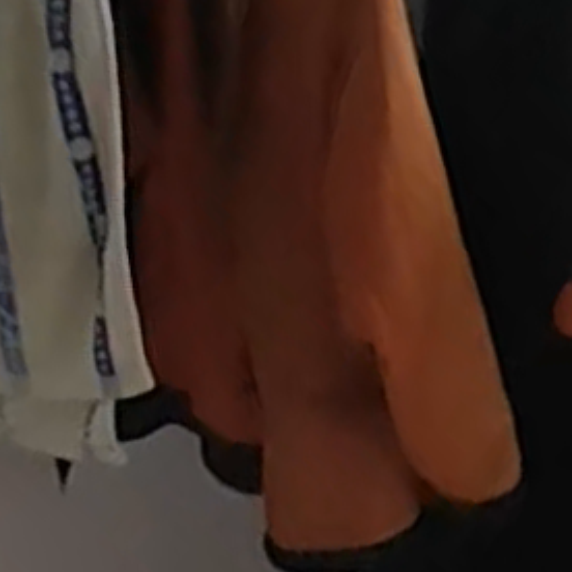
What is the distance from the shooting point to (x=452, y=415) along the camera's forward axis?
1.117 meters

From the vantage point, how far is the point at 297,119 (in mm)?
1121

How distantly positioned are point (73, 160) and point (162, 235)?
1.002 ft

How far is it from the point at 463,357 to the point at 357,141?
0.629ft

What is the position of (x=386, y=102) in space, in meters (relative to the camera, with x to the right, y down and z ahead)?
(0.076, -0.138, 1.055)

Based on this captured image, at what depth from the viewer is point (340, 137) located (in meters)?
1.086

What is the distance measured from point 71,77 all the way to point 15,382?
0.851ft

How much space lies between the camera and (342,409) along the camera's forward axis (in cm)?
113.5

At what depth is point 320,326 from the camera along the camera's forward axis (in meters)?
1.130

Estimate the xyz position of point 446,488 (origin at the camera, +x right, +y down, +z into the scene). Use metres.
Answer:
(0.132, 0.166, 1.127)

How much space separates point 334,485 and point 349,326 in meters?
0.151

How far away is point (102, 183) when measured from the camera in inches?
40.84

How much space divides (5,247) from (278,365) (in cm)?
26.3

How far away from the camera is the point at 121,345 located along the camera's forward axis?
3.458 ft

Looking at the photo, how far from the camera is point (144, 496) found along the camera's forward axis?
1386 millimetres

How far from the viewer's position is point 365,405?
112.3 centimetres

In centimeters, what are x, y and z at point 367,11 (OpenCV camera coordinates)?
(6.2, -20.6, 105.6)
